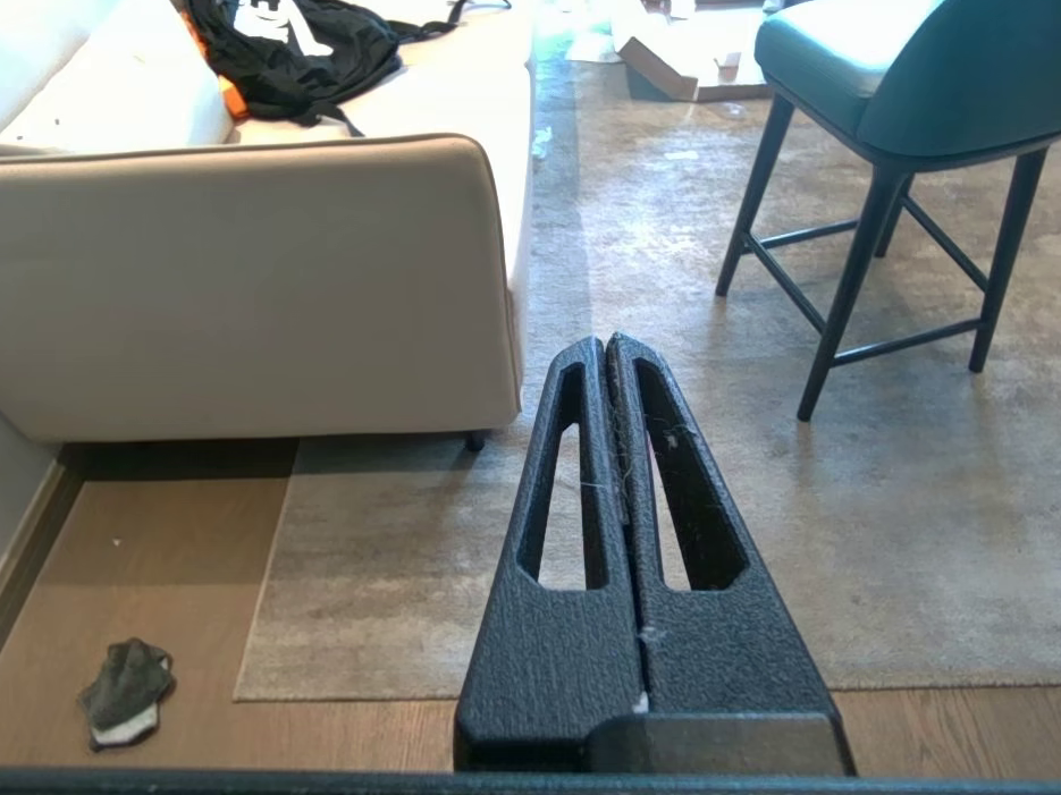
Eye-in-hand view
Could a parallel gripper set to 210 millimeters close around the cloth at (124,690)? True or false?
True.

